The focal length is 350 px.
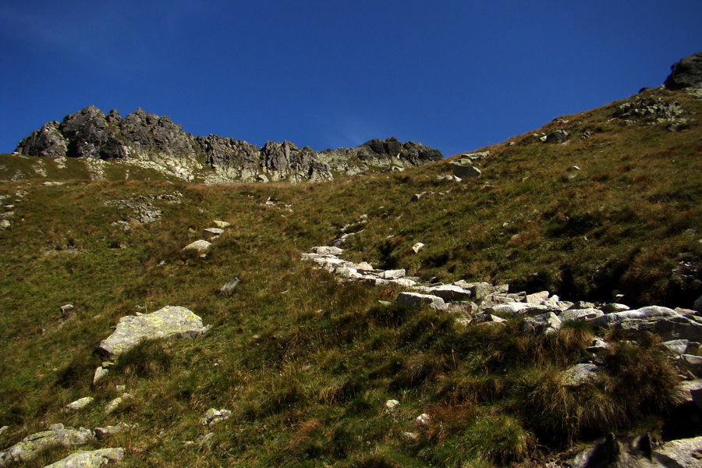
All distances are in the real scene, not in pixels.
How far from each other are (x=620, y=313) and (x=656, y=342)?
1.06m

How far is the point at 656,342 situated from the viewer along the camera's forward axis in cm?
571

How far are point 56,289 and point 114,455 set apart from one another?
13372mm

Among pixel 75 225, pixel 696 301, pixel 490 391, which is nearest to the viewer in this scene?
pixel 490 391

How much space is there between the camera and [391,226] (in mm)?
21156

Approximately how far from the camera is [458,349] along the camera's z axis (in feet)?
24.2

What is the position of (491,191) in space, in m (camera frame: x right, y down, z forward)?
(8.83, -2.68, 21.91)

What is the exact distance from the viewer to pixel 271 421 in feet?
22.2

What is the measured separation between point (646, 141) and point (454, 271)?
22.6 m

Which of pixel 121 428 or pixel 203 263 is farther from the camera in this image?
pixel 203 263

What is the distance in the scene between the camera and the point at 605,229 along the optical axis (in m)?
12.2

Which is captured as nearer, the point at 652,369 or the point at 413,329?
the point at 652,369

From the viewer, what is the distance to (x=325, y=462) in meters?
5.46

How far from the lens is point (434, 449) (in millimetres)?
5148

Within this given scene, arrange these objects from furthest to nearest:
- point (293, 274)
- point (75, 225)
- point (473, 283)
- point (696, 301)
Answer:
1. point (75, 225)
2. point (293, 274)
3. point (473, 283)
4. point (696, 301)

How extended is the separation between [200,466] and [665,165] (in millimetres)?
22874

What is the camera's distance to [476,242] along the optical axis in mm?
14766

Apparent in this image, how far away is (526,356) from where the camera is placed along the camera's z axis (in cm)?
654

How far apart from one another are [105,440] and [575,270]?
12462 millimetres

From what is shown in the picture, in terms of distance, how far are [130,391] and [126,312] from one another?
537cm

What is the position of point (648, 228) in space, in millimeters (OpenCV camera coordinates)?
(9526, -187, 11117)

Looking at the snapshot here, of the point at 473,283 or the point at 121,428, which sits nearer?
the point at 121,428

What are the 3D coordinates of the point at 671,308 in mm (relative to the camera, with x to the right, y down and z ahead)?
(7066, 1640, 7645)
